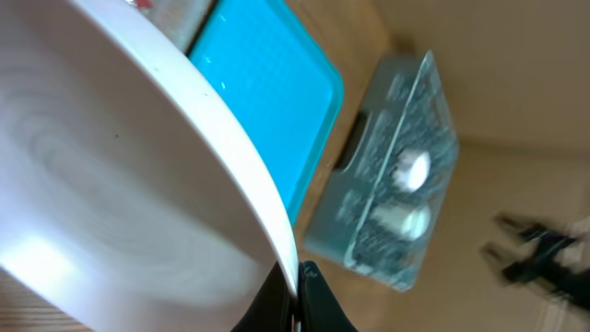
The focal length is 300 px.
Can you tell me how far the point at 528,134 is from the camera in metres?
0.875

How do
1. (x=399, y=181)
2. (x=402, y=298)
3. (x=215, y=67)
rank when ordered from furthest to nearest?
(x=402, y=298)
(x=399, y=181)
(x=215, y=67)

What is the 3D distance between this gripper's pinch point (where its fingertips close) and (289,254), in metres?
0.027

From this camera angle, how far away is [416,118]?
791 mm

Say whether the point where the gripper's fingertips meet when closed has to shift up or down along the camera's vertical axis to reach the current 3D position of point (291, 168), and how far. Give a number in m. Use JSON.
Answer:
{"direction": "up", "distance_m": 0.031}

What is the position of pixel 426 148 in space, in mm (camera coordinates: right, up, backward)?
(385, 56, -890)

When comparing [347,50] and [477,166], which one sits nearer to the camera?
[347,50]

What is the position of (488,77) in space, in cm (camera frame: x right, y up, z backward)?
(46.0, 21.6, -71.4)

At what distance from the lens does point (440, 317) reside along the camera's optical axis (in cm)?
99.2

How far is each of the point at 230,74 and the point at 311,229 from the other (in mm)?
347

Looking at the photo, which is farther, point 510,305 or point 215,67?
point 510,305

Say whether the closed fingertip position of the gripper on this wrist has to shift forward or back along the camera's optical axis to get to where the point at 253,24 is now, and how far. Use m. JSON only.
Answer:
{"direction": "forward", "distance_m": 0.317}

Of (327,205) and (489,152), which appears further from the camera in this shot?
(489,152)

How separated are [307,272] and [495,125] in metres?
1.032

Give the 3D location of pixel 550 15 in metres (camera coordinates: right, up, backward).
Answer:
(0.434, 0.259, -0.507)

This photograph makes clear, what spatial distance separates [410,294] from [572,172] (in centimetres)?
64.5

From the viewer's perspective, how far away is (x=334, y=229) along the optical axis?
0.588m

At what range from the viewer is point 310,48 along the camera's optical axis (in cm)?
50.1

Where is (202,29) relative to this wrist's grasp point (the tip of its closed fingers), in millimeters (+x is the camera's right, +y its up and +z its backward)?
(-113, 199, -262)

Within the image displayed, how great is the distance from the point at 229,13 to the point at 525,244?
63.7cm

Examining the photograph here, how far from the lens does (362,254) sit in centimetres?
64.9

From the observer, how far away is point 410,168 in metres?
0.761

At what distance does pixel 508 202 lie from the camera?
999mm

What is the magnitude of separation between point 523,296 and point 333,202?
751mm

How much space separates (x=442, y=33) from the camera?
2.111 ft

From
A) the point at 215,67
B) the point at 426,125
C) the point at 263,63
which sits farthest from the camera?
the point at 426,125

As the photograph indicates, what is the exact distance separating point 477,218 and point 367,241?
1.819ft
